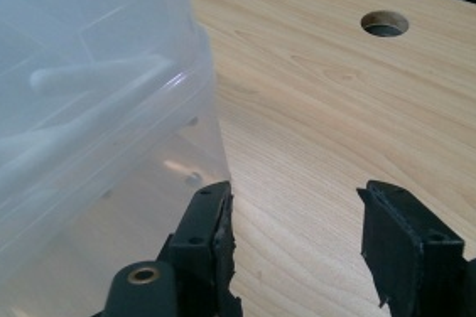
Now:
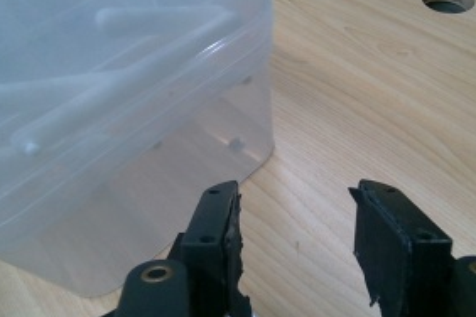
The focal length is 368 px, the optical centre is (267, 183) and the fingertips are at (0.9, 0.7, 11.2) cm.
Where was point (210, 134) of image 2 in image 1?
[161, 176]
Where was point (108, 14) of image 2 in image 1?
[43, 75]
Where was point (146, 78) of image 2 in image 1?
[88, 131]
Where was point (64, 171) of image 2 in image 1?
[10, 231]
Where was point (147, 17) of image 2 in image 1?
[83, 74]
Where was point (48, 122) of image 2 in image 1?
out of view
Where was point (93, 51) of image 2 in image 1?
[31, 111]
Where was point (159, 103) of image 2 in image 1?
[105, 154]
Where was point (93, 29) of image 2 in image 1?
[29, 91]
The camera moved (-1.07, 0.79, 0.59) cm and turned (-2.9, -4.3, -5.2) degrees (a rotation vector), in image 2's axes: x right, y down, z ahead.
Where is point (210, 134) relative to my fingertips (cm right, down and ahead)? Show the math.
Same point in image 1: (161, 176)
Lens distortion: small
Corrected for the turn = (161, 176) rotated by (2.9, 4.3, 5.2) degrees = (192, 149)
Shift in x = 192 - 210 = -18 px
Pixels from centre = 192 - 267 = -75 px
Depth = (focal length * move right - pixels from centre * move ahead) / shift = (368 * (-1.07) - (-75) * 0.59) / (-18) = (-393.76 - (-44.25)) / (-18) = -349.51 / (-18) = 19.4 cm
Right of the camera = (x - centre x) * depth / focal length = (210 - 267) * 19.4 / 368 = -3.0 cm
Down from the camera = (y - centre y) * depth / focal length = (134 - 183) * 19.4 / 368 = -2.6 cm
Offset = (right, down, depth) - fingertips = (-3.0, -2.6, 19.4) - (0.9, 0.7, 11.2) = (-3.9, -3.3, 8.2) cm
Between the fingers? no
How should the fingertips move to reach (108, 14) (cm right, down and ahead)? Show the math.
Same point in image 1: (43, 75)
Lens distortion: small
Corrected for the turn = (43, 75) rotated by (2.9, 4.3, 5.2) degrees = (87, 41)
Shift in y = 41 - 14 = 27 px
Pixels from centre = 41 - 183 = -142 px
Depth = (focal length * move down - pixels from centre * move ahead) / shift = (368 * 0.79 - (-142) * 0.59) / 27 = (290.72 - (-83.78)) / 27 = 374.5 / 27 = 13.9 cm
Right of the camera = (x - centre x) * depth / focal length = (108 - 267) * 13.9 / 368 = -6.0 cm
Down from the camera = (y - centre y) * depth / focal length = (14 - 183) * 13.9 / 368 = -6.4 cm
Offset = (right, down, depth) - fingertips = (-6.0, -6.4, 13.9) - (0.9, 0.7, 11.2) = (-6.9, -7.1, 2.7) cm
Between the fingers? no
